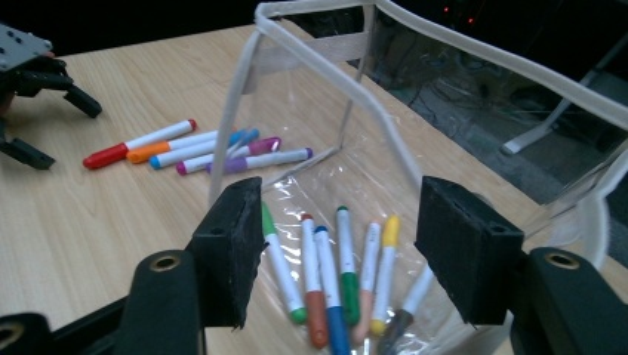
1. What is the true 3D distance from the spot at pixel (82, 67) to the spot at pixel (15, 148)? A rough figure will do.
22 centimeters
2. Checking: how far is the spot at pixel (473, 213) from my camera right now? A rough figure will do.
8 centimeters
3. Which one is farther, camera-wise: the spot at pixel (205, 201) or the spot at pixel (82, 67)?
The spot at pixel (82, 67)
